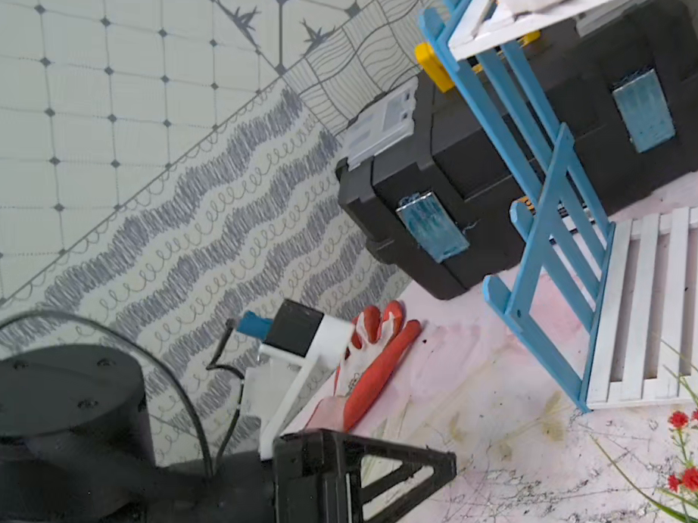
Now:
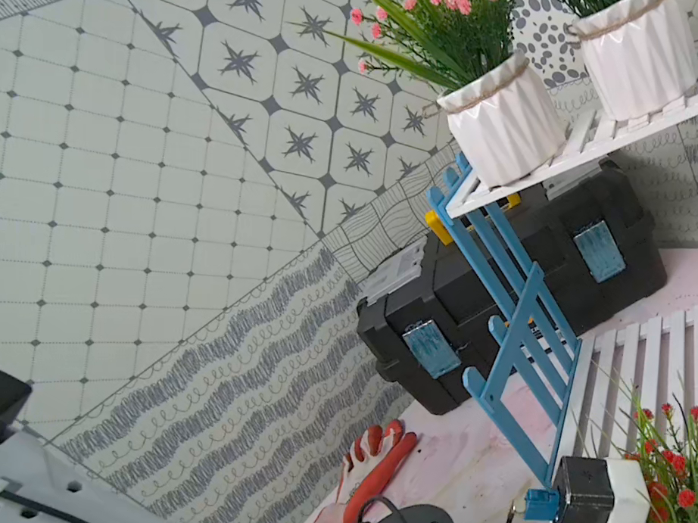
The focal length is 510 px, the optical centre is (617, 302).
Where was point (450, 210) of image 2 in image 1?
[455, 48]
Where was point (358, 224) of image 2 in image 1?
[328, 56]
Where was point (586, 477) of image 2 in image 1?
moved
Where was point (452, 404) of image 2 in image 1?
[459, 289]
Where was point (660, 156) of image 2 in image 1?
out of view
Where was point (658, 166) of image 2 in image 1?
out of view
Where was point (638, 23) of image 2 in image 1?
out of view
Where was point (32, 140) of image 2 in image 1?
out of view
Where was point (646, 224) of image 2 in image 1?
out of view
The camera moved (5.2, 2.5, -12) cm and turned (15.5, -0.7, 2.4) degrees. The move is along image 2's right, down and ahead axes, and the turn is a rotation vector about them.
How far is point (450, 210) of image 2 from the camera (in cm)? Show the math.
Match in image 1: (455, 48)
Lens distortion: small, but non-square pixels can throw off triangulation
Depth ≈ 47.6 cm
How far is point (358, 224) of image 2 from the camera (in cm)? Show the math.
Match in image 1: (328, 56)
Lens distortion: small, but non-square pixels can throw off triangulation
Depth ≈ 78.6 cm
